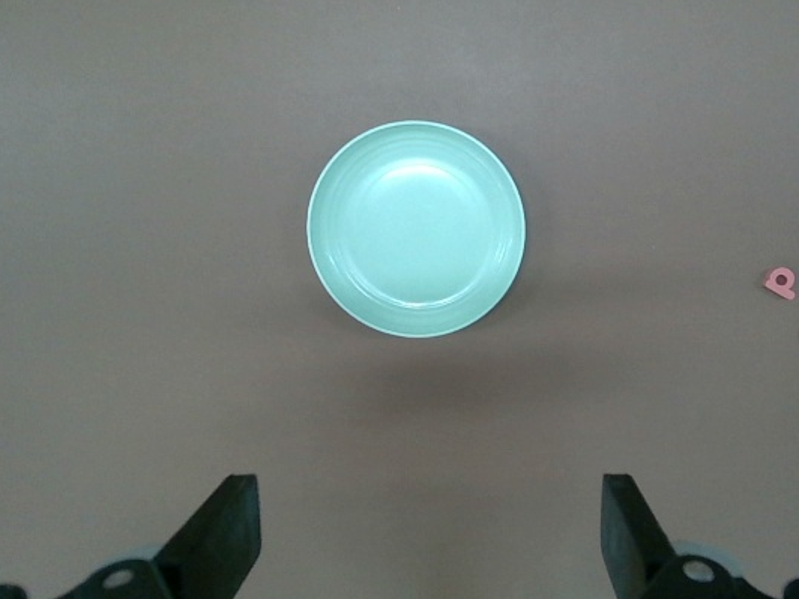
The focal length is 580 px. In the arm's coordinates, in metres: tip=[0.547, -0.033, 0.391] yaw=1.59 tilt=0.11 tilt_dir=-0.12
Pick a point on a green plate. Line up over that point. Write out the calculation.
Green plate: pixel (415, 215)
Going straight down, the gripper lands at: (464, 251)
Gap right in the image: about -0.045 m
Gap up in the image: about 0.034 m
Image right, in the arm's axes = (cos(yaw), sin(yaw)) = (cos(1.59), sin(1.59)) = (-0.019, 1.000)
Image up, in the arm's axes = (-sin(yaw), cos(yaw)) = (-1.000, -0.019)
Move = gap right * image right + gap up * image up = -0.045 * (-0.019, 1.000) + 0.034 * (-1.000, -0.019) = (-0.033, -0.046) m
New position = tip + move = (0.547, -0.033) + (-0.033, -0.046) = (0.514, -0.079) m
Distance to move = sqrt((-0.033)^2 + (-0.046)^2) = 0.057 m
Lined up before moving (within 0.02 m)? 0.057 >= 0.02, so no
